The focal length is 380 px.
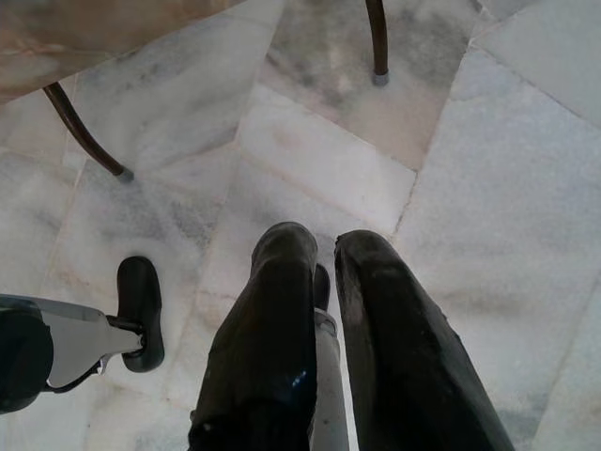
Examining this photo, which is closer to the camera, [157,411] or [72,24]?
[72,24]

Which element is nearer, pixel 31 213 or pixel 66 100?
pixel 66 100

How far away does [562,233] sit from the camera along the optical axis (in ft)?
2.01

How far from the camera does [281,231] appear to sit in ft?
0.31

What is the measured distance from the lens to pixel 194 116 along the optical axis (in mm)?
657

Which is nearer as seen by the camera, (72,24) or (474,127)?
(72,24)

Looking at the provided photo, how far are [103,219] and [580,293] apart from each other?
0.81 m

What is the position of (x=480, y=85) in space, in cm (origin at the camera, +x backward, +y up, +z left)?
(-62.4, 22.6, -30.3)

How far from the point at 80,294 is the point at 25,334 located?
371 mm

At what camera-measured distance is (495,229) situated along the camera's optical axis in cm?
61.9

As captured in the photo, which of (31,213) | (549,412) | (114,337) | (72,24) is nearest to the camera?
(72,24)

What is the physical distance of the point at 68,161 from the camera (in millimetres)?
679

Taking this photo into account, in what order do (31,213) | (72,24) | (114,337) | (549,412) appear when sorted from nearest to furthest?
(72,24) < (114,337) < (549,412) < (31,213)

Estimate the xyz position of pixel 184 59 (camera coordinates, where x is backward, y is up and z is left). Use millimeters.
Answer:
(-660, 282, 197)

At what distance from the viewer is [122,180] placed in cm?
66.9

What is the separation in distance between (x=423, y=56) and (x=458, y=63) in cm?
5.8

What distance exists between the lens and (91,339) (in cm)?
44.1

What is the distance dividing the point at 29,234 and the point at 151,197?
239 mm

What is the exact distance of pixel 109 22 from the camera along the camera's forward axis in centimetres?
36.1

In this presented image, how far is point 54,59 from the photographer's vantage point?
0.39m

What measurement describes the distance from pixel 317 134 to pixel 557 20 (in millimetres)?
436

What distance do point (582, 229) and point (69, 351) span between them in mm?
746

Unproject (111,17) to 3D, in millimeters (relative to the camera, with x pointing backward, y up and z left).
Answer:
(-357, 193, 176)
